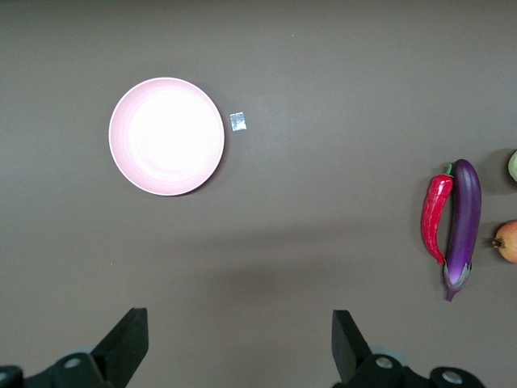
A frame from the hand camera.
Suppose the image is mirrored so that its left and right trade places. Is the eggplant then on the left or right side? Left
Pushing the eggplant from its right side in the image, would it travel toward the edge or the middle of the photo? The middle
